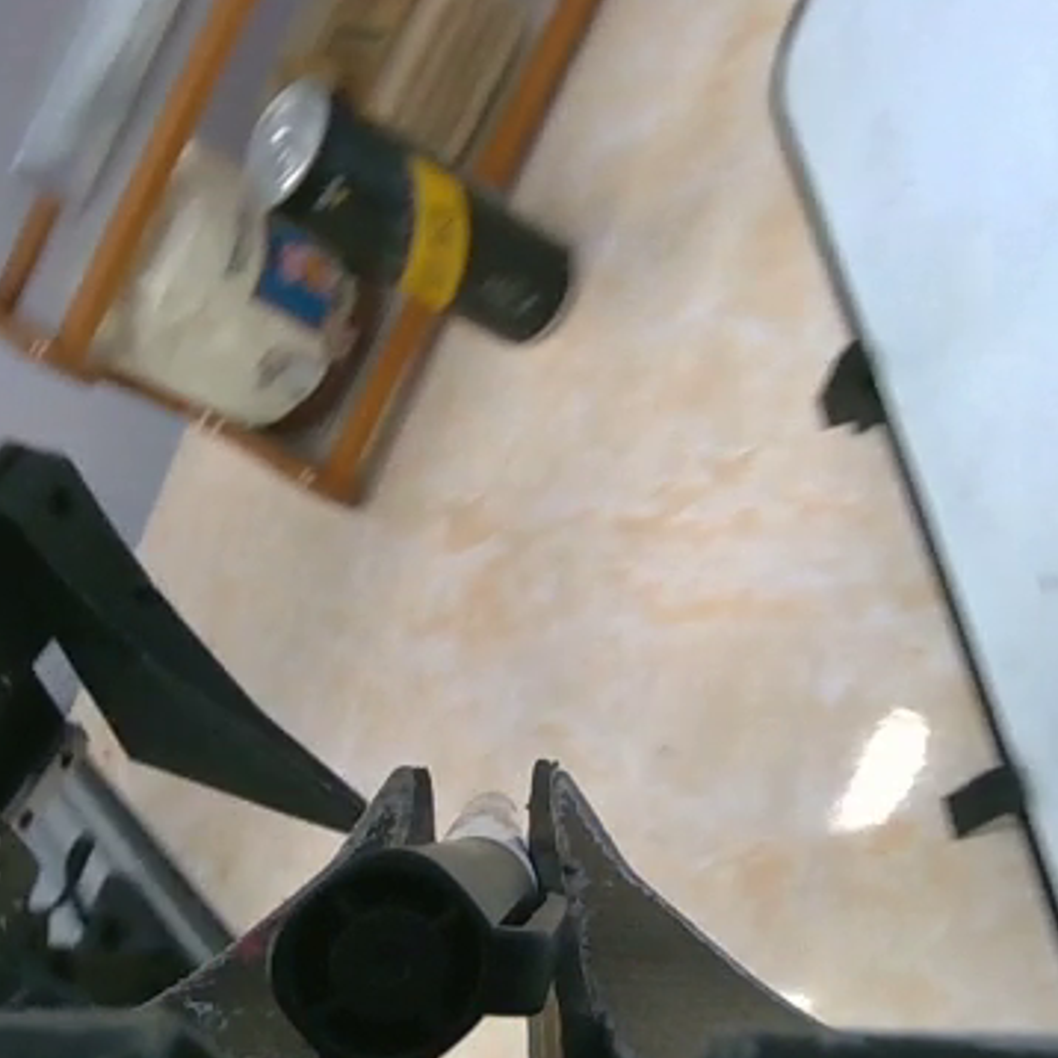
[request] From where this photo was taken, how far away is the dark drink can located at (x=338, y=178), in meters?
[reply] Around 0.448m
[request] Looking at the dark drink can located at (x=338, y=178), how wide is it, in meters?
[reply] Around 0.054m
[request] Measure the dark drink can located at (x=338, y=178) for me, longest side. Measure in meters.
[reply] Around 0.151m
